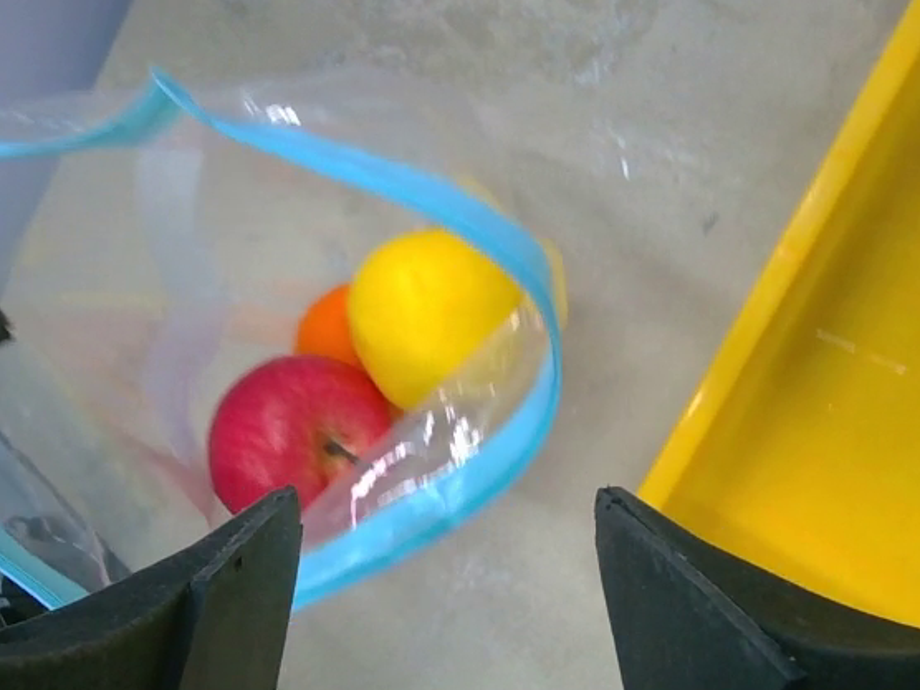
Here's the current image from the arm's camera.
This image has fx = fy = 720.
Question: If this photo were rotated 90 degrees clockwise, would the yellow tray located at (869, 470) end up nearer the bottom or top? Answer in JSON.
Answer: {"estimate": "bottom"}

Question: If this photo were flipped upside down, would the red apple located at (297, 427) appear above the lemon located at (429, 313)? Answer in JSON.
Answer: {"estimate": "yes"}

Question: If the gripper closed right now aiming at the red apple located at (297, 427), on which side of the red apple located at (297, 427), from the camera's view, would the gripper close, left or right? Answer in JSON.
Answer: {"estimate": "right"}

